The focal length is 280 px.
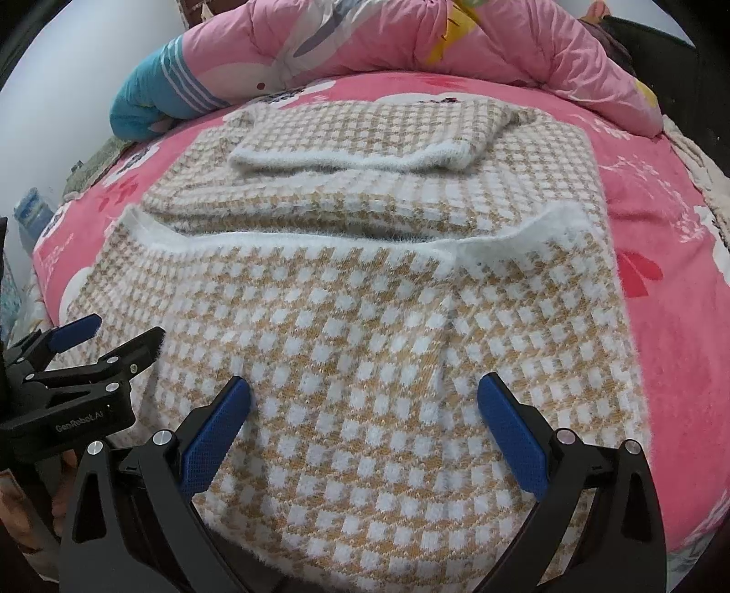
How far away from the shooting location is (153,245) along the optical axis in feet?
0.63

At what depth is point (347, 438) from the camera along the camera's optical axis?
0.331 ft

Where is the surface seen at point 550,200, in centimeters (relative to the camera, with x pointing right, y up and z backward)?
(11.7, 6.2, -13.7)

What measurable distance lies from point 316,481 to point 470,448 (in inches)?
2.50

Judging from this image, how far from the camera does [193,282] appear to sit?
14.8cm

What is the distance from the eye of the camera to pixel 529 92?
0.36 meters

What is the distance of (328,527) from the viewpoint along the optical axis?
8.2 centimetres

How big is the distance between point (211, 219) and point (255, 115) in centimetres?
17.4

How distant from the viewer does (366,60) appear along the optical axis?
0.44 metres

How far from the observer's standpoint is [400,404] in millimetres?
106

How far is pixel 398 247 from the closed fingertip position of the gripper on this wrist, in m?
0.06

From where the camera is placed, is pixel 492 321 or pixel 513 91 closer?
pixel 492 321

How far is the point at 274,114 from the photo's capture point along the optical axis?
24.3 centimetres

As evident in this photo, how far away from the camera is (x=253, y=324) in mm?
125

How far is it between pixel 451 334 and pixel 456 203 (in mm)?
66

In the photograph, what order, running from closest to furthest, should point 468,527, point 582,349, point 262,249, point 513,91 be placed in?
1. point 468,527
2. point 582,349
3. point 262,249
4. point 513,91

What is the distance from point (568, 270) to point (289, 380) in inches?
5.33

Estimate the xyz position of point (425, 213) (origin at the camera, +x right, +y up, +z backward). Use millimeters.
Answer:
(31, 43, -130)

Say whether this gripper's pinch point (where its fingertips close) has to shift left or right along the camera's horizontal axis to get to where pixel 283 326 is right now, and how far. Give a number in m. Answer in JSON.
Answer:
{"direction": "left", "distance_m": 0.036}

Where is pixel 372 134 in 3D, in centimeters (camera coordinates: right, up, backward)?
(0.8, 13.1, -19.3)

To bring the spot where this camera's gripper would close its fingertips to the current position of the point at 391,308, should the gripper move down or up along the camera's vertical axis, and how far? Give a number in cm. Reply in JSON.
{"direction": "up", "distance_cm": 3.3}

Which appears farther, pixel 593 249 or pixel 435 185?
pixel 435 185

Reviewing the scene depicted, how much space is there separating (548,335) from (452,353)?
4.8cm

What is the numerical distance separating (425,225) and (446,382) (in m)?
0.07

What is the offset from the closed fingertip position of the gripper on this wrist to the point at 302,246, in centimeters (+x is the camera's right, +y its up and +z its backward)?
(-3.1, 6.5, -1.0)

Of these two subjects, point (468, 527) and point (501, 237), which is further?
point (501, 237)

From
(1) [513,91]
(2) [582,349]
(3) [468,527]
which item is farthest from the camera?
(1) [513,91]
